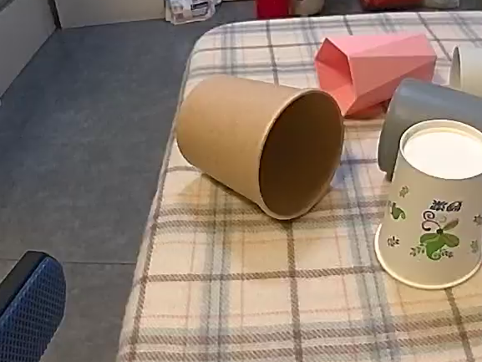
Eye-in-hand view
To bring the pink faceted cup to the middle of the view, should the viewport pan right or left?

Right.

If this photo were printed as a transparency, would the pink faceted cup appear on the right or left when viewed face-down?

Left.

